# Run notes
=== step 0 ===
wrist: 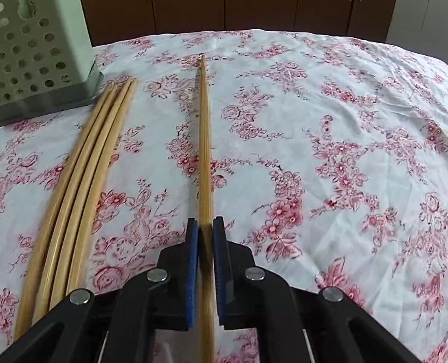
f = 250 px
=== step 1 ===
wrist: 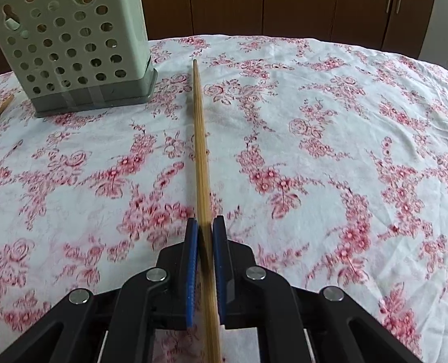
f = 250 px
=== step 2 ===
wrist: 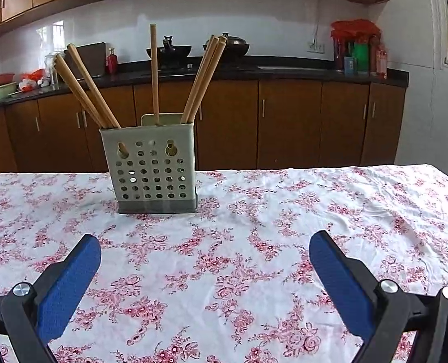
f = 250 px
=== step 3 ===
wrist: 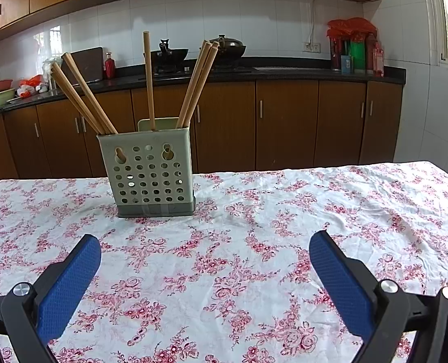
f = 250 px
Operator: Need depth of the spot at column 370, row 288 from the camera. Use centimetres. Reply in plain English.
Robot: Close to 6.9 centimetres.
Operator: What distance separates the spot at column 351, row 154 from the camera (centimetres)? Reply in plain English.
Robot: About 159.2 centimetres from the camera.
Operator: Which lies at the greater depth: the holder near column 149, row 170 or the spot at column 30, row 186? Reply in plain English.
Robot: The spot at column 30, row 186 is further.
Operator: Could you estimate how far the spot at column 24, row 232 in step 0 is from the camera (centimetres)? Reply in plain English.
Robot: The depth is 11.8 centimetres.
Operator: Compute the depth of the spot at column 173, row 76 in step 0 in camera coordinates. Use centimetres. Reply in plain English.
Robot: I'd say 21.6 centimetres.
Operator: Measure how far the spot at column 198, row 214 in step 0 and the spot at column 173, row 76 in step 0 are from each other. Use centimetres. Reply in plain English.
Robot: Straight line: 14.5 centimetres.
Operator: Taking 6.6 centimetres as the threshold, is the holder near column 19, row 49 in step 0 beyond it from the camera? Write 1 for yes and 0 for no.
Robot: 1
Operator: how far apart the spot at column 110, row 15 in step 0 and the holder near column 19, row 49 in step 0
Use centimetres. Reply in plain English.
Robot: Estimated: 118.0 centimetres.
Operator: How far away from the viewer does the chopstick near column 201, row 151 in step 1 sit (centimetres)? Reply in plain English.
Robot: I'd estimate 15.5 centimetres.
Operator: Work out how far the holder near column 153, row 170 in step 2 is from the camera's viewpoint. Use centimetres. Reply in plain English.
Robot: I'd say 33.7 centimetres.
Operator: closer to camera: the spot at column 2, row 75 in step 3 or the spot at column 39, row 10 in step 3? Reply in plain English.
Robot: The spot at column 39, row 10 in step 3 sits closer.
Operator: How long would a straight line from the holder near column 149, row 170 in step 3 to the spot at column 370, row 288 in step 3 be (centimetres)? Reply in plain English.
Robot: About 31.4 centimetres.
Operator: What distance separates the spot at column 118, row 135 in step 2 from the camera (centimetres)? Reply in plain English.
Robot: Roughly 30.3 centimetres.
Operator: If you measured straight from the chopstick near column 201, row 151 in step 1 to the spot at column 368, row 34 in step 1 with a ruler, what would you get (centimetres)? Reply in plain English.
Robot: 151.2 centimetres
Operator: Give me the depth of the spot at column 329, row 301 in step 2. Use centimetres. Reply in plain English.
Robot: That's 22.4 centimetres.
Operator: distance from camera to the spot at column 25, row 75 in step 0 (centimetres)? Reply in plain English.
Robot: It's about 14.9 centimetres away.
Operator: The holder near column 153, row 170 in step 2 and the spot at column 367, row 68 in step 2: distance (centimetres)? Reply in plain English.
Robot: I get 194.9 centimetres.
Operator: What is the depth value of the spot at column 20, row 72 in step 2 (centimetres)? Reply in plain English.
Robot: 162.2 centimetres, roughly.
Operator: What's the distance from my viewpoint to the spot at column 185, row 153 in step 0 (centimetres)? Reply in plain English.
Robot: The spot at column 185, row 153 in step 0 sits about 15.9 centimetres away.
